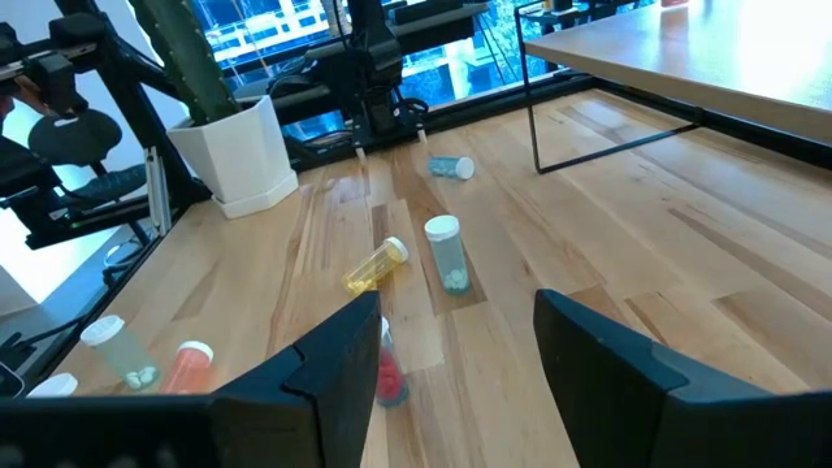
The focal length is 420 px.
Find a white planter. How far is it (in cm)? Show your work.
Pixel: (232, 150)
Endpoints: (220, 121), (251, 212)
Size in the image = √((251 - 220)² + (212 - 121)²) = 96 px
Real size ≈ 13.1 cm
Distance = focal length · real size / size in the image = 420 · 13.1 / 96 = 57.3 cm
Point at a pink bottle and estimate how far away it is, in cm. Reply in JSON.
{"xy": [189, 376], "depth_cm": 31.9}
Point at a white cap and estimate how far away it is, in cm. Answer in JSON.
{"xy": [108, 325], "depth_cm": 31.9}
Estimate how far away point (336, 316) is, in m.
0.088
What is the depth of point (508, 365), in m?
0.269
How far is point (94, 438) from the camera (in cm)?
3.6
